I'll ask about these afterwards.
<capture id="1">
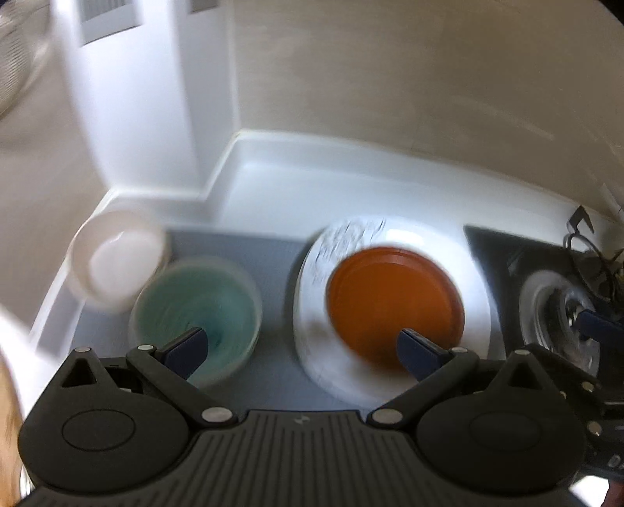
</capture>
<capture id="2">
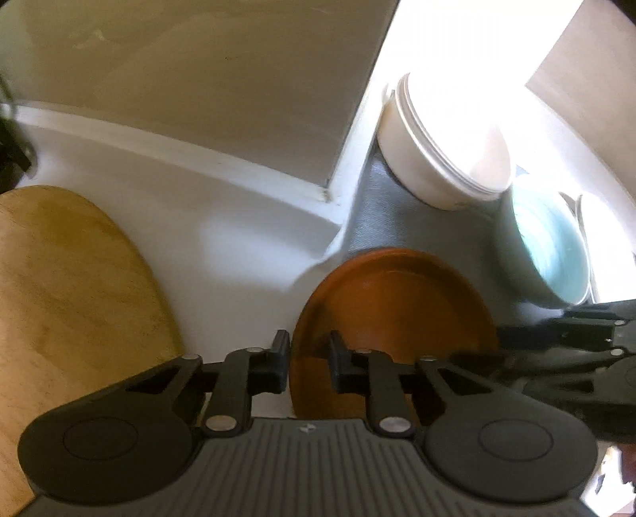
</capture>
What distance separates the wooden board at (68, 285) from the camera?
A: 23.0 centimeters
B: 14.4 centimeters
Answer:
B
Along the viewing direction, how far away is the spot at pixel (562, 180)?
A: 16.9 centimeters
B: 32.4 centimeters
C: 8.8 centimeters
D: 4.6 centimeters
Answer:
B
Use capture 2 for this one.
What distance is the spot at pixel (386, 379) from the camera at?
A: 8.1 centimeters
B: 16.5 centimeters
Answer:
A
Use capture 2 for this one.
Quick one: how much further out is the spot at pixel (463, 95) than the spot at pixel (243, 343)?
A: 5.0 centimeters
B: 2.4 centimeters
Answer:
A
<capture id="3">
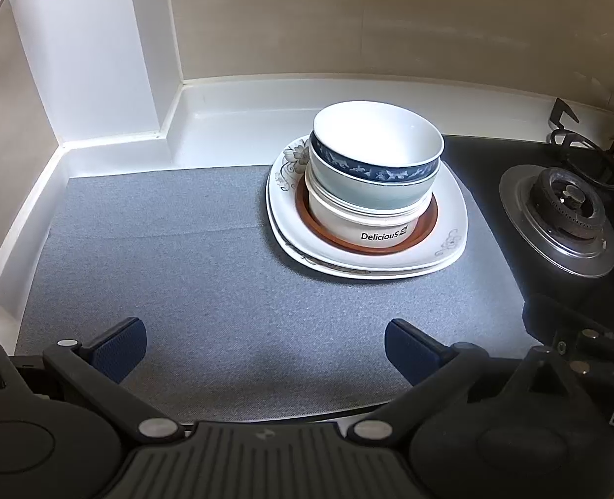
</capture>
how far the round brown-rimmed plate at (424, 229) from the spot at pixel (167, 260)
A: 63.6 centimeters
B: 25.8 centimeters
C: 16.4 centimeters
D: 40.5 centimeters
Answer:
B
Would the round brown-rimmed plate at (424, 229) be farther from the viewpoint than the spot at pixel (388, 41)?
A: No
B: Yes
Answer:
A
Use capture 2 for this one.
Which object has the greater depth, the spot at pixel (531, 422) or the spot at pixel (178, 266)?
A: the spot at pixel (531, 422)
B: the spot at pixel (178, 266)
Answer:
B
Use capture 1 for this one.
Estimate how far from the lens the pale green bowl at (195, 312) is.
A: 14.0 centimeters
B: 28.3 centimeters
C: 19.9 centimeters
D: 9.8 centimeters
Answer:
B
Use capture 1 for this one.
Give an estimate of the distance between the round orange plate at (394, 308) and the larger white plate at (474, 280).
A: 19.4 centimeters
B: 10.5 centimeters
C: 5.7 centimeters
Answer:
B
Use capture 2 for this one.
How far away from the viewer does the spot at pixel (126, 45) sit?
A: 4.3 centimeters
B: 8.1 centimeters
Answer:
B
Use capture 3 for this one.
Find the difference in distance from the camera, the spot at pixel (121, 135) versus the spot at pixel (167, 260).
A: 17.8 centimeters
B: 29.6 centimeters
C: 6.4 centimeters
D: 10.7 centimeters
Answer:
C
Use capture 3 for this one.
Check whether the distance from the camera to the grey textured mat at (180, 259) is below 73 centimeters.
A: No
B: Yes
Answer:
B
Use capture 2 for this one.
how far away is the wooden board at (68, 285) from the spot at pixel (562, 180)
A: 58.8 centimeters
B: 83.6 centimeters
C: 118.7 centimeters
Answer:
A
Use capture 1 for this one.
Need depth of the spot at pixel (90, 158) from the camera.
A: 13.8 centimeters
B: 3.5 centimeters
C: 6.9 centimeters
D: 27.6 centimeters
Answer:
D
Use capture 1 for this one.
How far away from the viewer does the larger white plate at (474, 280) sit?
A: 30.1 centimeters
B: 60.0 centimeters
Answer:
A
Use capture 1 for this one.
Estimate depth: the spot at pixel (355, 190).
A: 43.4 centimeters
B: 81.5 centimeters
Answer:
A
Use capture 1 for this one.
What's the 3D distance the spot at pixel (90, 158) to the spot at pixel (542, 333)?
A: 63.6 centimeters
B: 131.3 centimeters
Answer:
A
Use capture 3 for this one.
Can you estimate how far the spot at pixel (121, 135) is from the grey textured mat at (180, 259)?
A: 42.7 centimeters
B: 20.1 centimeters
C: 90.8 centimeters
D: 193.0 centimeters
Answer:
B
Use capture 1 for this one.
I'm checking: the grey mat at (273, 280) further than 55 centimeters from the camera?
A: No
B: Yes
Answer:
A
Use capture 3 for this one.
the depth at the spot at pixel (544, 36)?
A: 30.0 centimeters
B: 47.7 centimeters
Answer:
B
